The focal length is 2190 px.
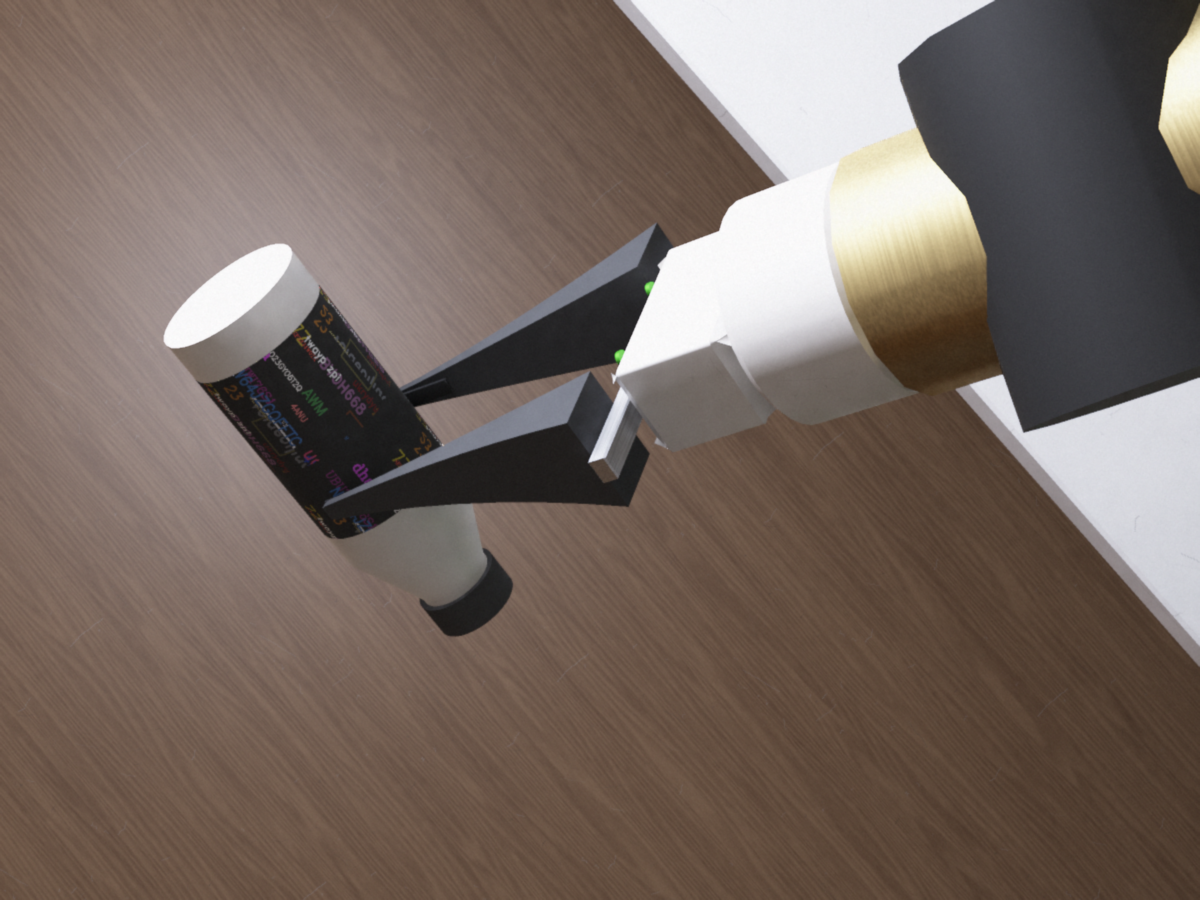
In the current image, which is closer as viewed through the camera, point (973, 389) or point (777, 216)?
point (777, 216)

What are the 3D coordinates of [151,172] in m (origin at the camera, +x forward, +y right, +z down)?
(1.659, -0.340, -0.210)

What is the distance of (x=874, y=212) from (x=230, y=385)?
21.9cm

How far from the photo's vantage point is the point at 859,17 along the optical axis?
0.99m

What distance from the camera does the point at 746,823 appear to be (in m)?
1.63

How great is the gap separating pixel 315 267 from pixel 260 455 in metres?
0.97

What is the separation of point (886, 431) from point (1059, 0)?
3.713ft

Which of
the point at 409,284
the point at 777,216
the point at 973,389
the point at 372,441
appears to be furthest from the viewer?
the point at 409,284

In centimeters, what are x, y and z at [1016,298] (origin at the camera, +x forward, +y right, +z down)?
(55.4, 10.5, -3.8)

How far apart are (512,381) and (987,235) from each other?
20.7cm

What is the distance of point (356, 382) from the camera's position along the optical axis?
69.5 cm

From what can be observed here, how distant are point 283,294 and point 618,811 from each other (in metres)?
1.00

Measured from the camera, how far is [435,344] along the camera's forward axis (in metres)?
1.65

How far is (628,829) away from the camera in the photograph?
162.2 centimetres

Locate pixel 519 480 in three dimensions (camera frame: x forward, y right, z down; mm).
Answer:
(653, -24, 9)

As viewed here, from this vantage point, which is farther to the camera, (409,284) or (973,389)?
(409,284)

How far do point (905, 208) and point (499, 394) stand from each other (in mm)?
1088

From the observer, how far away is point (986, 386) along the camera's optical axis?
0.98 metres

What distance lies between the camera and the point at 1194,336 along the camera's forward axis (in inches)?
20.78

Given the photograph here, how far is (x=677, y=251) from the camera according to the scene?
66.7 cm

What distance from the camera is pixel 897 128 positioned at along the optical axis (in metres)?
0.99

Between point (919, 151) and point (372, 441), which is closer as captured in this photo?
point (919, 151)

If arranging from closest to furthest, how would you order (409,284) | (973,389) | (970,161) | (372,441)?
(970,161) < (372,441) < (973,389) < (409,284)
